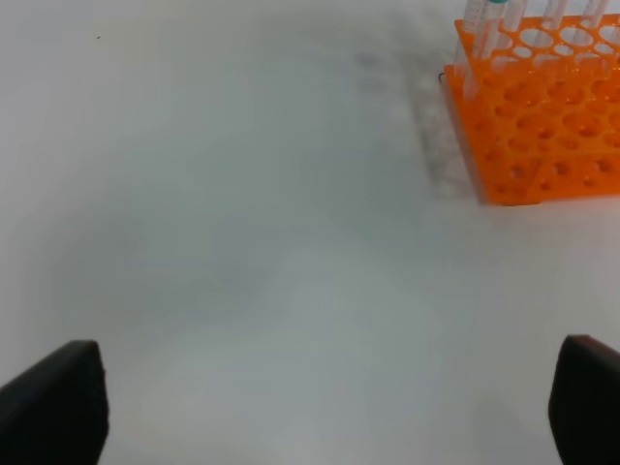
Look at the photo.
Question: Please compute the straight-line distance between the rack near (542, 126) and pixel (599, 91). Tell me briefly.
Answer: Best guess: 5.3 cm.

Question: How far does the camera sit from pixel (470, 368)? Answer in a sentence.
Answer: It's 34.1 cm away.

Question: From this vantage point, how far off is the rack near (542, 126)? Tell me briefly.
Answer: Roughly 38.5 cm.

Question: camera to pixel (14, 30) distance pls
Tell me briefly.
Answer: 54.1 cm, roughly.

